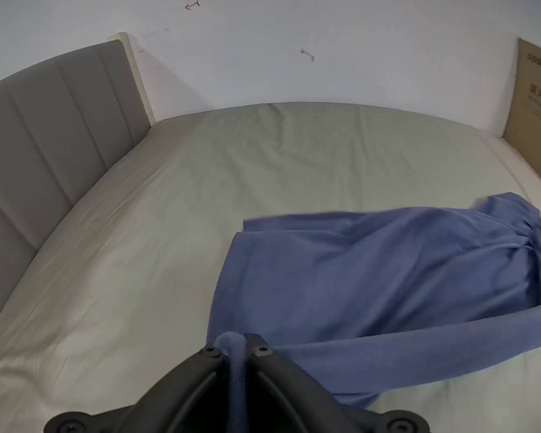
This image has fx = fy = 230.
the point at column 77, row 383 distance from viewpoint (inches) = 5
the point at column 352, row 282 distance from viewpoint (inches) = 8
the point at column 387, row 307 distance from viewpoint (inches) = 7
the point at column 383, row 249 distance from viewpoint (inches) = 9
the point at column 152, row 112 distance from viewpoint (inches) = 30
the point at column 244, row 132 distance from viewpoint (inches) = 21
